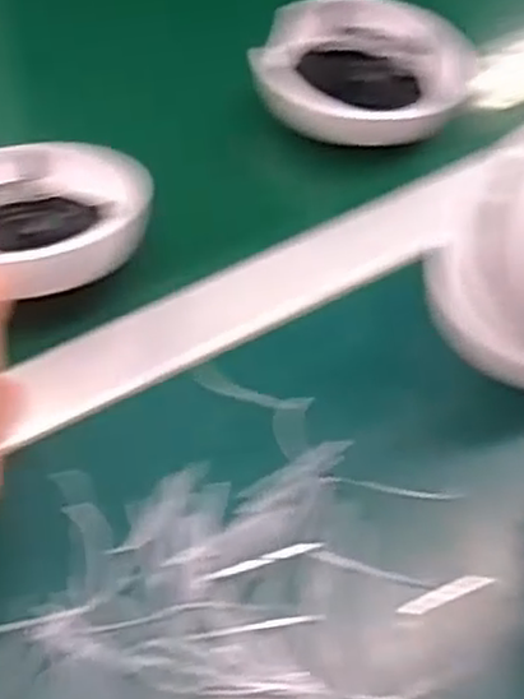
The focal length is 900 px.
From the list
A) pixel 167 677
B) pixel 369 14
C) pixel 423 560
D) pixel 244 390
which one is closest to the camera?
pixel 167 677

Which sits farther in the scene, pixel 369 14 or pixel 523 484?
pixel 369 14

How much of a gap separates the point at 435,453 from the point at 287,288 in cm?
10.7

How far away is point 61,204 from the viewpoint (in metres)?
0.49

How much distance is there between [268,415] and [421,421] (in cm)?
7.4

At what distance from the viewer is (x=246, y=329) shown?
444 millimetres

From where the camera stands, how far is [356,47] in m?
0.57

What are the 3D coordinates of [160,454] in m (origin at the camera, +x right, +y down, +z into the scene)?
(-0.046, 0.048, 0.408)

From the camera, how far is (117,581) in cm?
36.9

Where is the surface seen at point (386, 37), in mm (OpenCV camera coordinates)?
(79, -197, 570)

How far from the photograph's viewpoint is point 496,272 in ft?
1.42

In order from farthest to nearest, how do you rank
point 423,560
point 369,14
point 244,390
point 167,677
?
point 369,14 → point 244,390 → point 423,560 → point 167,677

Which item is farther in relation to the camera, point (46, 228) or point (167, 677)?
point (46, 228)

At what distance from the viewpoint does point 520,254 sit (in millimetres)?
423

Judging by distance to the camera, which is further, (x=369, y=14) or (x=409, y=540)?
(x=369, y=14)

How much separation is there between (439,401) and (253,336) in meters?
0.10

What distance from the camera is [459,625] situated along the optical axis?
1.226ft

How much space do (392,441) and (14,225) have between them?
22.4 cm

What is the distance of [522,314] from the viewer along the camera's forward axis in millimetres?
425

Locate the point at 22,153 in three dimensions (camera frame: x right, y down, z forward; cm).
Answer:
(-13.1, -10.7, 48.0)

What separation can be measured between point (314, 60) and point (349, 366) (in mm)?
228

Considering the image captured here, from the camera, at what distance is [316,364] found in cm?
44.5

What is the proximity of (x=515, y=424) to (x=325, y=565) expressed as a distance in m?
0.12
